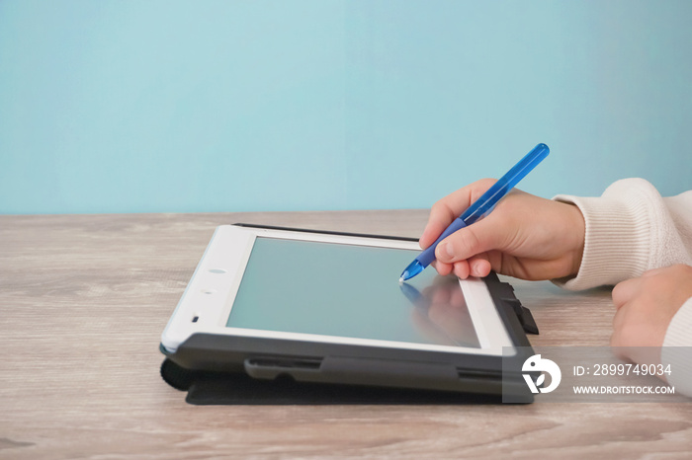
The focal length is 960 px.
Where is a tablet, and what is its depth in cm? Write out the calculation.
Position in the image: (338, 313)
Opposite edges: (181, 298), (525, 337)
Size in the image = sqrt((525 - 181)**2 + (337 - 298)**2) = 346 px
Actual size ~ 22.4 cm
Distance = focal length * actual size / size in the image = 960 * 22.4 / 346 = 62.2 cm
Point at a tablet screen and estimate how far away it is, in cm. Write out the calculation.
Position in the image: (349, 294)
Opposite edges: (242, 278), (470, 314)
Size in the image = sqrt((470 - 242)**2 + (314 - 278)**2) = 231 px
Actual size ~ 15.9 cm
Distance = focal length * actual size / size in the image = 960 * 15.9 / 231 = 66.1 cm
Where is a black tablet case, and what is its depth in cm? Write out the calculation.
Position in the image: (335, 393)
Opposite edges: (169, 384), (537, 331)
Size in the image = sqrt((537 - 169)**2 + (384 - 331)**2) = 372 px
Actual size ~ 23.0 cm
Distance = focal length * actual size / size in the image = 960 * 23.0 / 372 = 59.4 cm
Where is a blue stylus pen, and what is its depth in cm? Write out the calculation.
Position in the image: (479, 207)
Opposite edges: (400, 280), (547, 146)
Size in the image = sqrt((547 - 400)**2 + (280 - 146)**2) = 199 px
Actual size ~ 15.5 cm
Distance = focal length * actual size / size in the image = 960 * 15.5 / 199 = 74.8 cm
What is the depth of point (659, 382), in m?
0.623
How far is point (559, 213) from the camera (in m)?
0.761
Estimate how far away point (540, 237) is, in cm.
75.3
